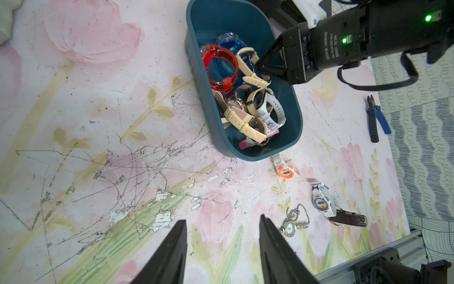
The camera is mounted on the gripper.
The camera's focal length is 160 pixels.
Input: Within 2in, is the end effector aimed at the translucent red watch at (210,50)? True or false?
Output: False
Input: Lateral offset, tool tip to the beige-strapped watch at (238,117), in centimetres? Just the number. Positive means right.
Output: 2.2
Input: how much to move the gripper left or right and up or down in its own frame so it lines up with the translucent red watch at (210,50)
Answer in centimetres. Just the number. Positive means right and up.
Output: (-2.1, 9.0)
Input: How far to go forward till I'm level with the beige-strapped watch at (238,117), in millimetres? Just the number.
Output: 163
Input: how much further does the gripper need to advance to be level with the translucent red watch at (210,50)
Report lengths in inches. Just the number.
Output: 8.9
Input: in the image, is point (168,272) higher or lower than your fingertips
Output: Lower
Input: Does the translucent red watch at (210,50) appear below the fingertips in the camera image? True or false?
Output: False
